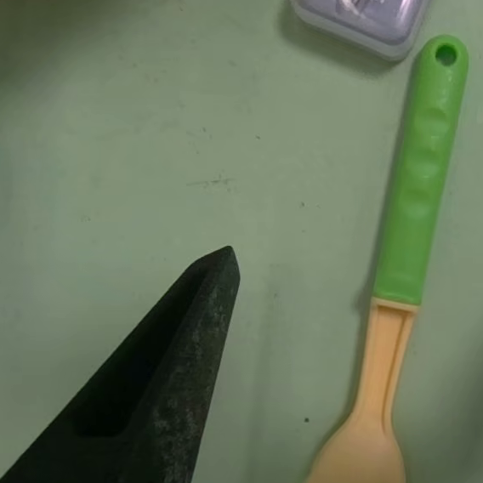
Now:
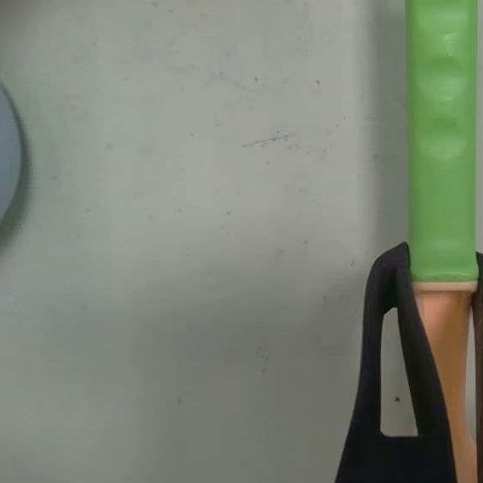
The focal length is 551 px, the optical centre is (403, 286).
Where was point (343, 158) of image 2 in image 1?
[275, 204]
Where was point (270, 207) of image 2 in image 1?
[206, 241]
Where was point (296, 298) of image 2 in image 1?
hidden
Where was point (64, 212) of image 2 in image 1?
[9, 230]
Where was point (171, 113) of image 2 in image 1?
[123, 151]
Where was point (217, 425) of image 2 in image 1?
hidden
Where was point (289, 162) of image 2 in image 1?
[226, 204]
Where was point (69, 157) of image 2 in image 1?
[20, 181]
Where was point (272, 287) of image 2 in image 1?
hidden
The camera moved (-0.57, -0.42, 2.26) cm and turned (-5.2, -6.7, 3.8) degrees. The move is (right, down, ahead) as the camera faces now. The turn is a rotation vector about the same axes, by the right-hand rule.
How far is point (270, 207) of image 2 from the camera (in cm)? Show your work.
Match in image 1: (206, 241)
Lens distortion: small
Without the rotation = (206, 241) rotated by (5.2, 6.7, -3.8) degrees = (270, 203)
Shift in y = 203 − 207 = -4 px, too small to triangulate
Depth by eye ≈ 14.7 cm
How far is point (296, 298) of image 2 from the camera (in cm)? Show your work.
Match in image 1: hidden, so can't triangulate
Depth by eye ≈ 15.3 cm
